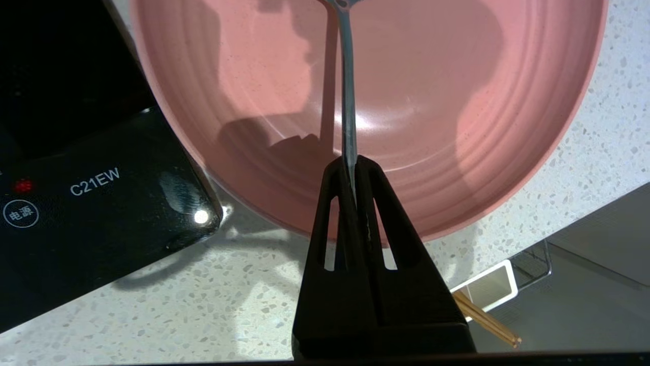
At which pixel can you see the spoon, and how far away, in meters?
(347, 77), 0.145 meters

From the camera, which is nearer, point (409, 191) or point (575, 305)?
point (409, 191)

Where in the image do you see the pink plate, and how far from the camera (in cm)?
(456, 101), 16.5 cm

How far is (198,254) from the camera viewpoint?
0.163 m

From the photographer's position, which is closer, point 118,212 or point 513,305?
point 118,212

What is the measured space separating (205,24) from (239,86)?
0.088 ft

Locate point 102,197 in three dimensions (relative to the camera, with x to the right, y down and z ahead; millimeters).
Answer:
(-96, 3, 142)

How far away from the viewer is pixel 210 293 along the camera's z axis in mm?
169

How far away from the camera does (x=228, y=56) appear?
0.139 m

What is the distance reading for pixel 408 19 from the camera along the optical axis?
151 millimetres

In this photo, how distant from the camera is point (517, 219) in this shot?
194mm

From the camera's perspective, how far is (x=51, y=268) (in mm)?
144

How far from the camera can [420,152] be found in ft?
0.546

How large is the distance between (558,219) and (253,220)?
0.182 meters

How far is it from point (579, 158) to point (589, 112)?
0.027 meters

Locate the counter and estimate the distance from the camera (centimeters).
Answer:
[203,305], 17.0 centimeters

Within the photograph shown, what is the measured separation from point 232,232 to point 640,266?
2.295 ft

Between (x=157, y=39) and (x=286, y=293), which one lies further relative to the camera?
(x=286, y=293)

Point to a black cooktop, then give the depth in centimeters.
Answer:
(92, 193), 14.1 centimeters

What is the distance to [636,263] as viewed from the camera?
0.552 m

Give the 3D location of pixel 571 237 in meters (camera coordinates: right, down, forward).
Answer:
(0.498, 0.095, 0.660)
